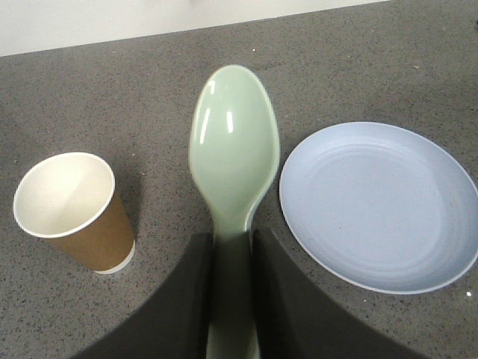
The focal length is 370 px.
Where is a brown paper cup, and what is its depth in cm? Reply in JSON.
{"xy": [67, 203], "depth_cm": 37.2}
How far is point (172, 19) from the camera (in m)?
0.657
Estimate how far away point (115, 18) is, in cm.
63.8
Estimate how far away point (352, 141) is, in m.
0.486
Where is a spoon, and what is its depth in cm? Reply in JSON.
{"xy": [234, 151], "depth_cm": 13.1}
